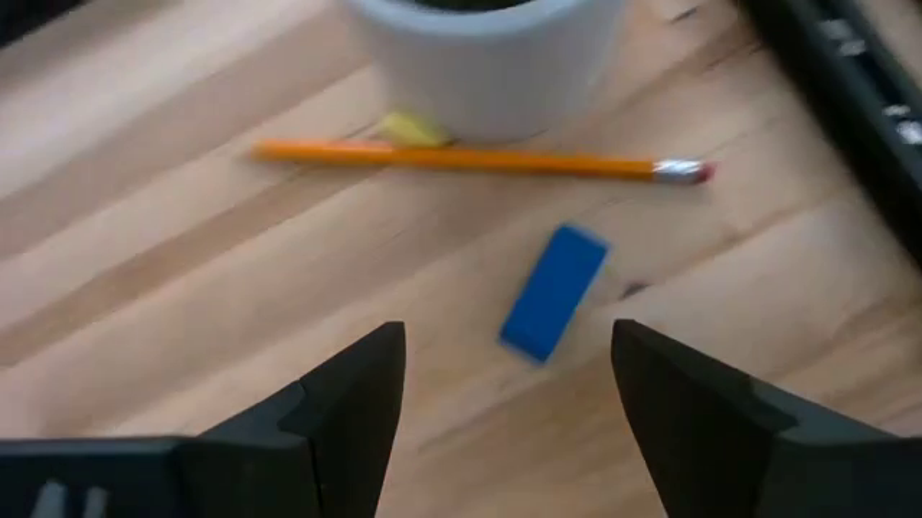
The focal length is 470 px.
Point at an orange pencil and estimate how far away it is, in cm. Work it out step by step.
Pixel: (476, 158)
Edge pixels: (252, 147), (711, 172)
Apparent size = √((711 - 252)² + (172 - 147)²) = 460 px
Physical size ≈ 17.5 cm
Distance = focal length × physical size / apparent size = 470 × 17.5 / 460 = 17.9 cm
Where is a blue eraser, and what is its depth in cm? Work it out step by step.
Pixel: (555, 292)
Edge pixels: (519, 352), (587, 232)
Apparent size = √((587 - 519)² + (352 - 232)²) = 138 px
Physical size ≈ 5.0 cm
Distance = focal length × physical size / apparent size = 470 × 5.0 / 138 = 17.0 cm
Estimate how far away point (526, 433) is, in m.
0.165
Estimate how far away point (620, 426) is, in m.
0.161
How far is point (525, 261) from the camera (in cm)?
17.1
